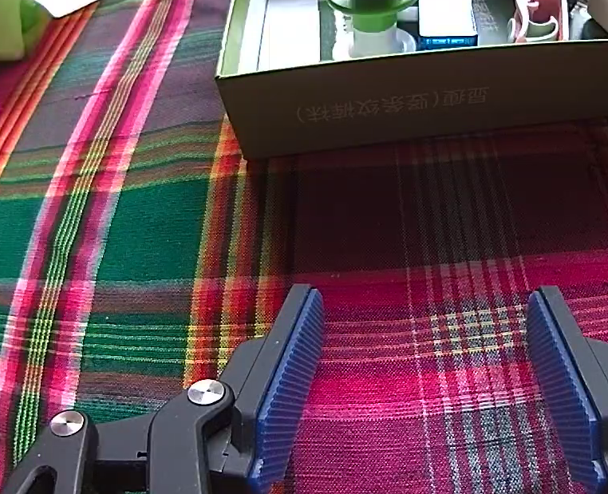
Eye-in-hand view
- What distance is the surface at (96, 71) from the camera at? (in inches) Reply in plain English.
- I'd estimate 8.6 inches.
- Would you say the surface at (215, 193) sits under 10 inches away from the camera? Reply YES or NO.
- YES
- Can you estimate how far the surface at (155, 97) is from the surface at (526, 19)? (in inches) Reply in plain English.
- About 6.0 inches apart.
- Is the surface at (524, 392) at a shallower depth than the surface at (526, 19)? Reply YES or NO.
- YES
